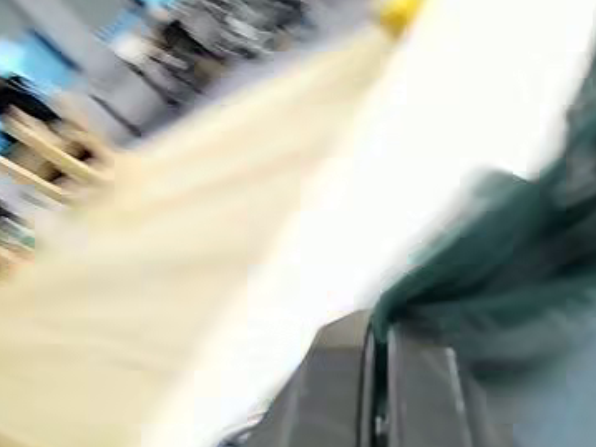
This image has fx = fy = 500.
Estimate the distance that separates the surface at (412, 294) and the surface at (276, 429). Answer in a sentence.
I'd say 44 mm.
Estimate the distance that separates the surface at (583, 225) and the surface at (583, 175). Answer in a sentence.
I'd say 15 mm.
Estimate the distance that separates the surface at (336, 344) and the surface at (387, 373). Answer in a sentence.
I'd say 10 mm.
